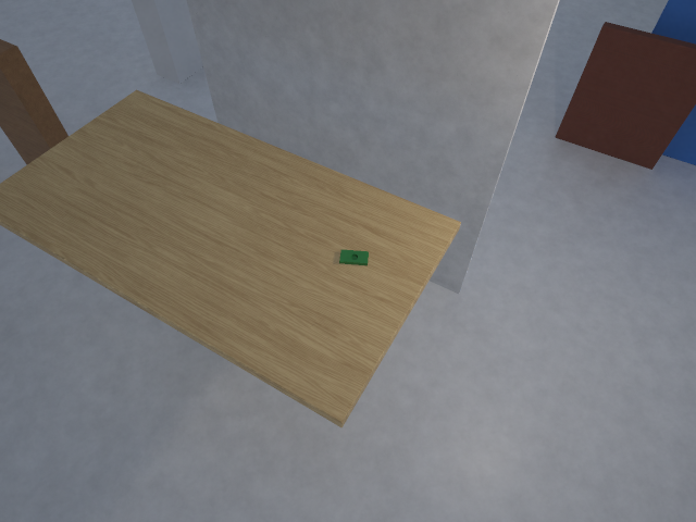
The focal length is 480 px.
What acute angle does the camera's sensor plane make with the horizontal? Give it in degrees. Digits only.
37
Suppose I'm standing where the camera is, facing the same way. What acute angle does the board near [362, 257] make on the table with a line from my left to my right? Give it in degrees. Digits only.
6
